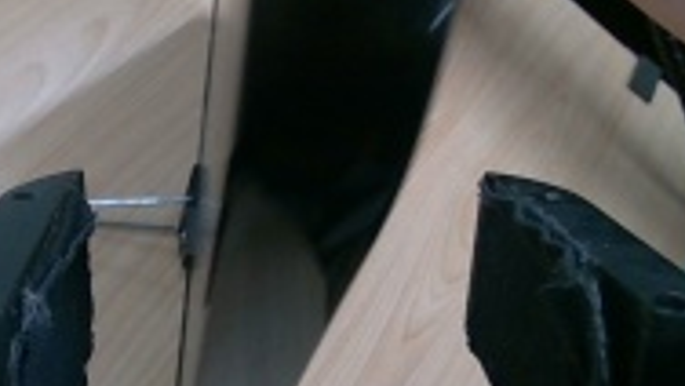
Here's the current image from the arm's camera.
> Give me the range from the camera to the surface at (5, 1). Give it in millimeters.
372
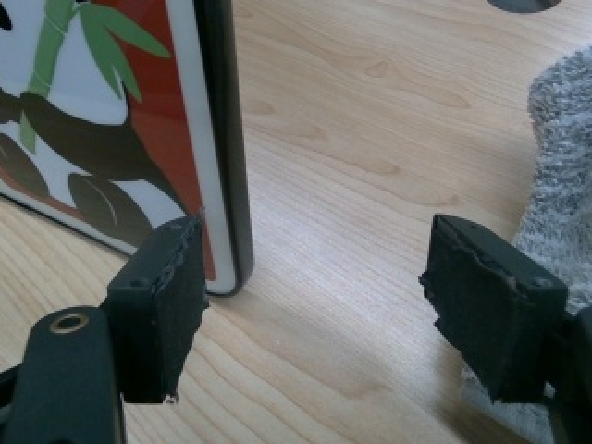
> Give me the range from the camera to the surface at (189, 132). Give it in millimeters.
129
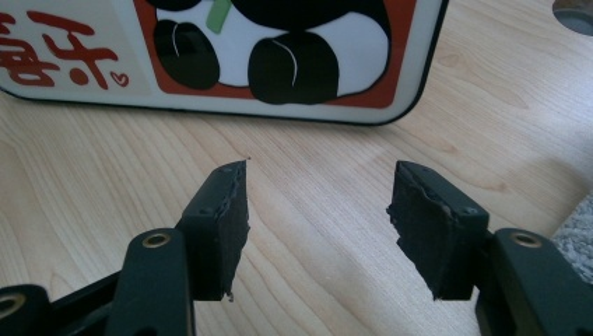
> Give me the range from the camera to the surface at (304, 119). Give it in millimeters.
194
